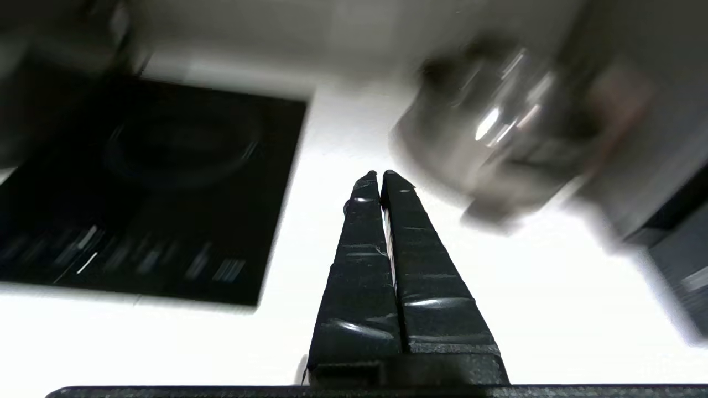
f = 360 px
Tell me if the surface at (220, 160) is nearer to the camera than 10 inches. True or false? false
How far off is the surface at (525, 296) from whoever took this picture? 14.7 inches
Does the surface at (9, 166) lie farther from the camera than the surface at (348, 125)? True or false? false
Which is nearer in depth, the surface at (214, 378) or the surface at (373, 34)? the surface at (214, 378)
